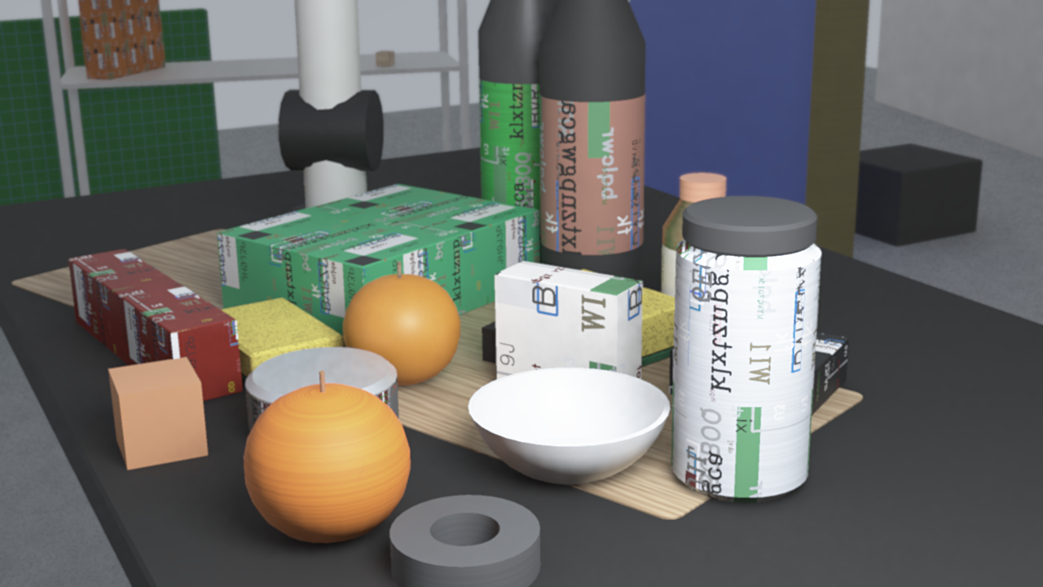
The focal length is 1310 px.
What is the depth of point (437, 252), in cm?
90.9
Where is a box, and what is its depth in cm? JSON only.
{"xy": [371, 246], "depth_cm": 89.9}
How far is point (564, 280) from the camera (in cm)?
76.8
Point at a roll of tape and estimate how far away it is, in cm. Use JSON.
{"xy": [465, 527], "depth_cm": 61.6}
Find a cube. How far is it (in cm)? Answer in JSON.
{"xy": [158, 412], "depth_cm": 70.5}
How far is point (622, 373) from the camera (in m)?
0.762
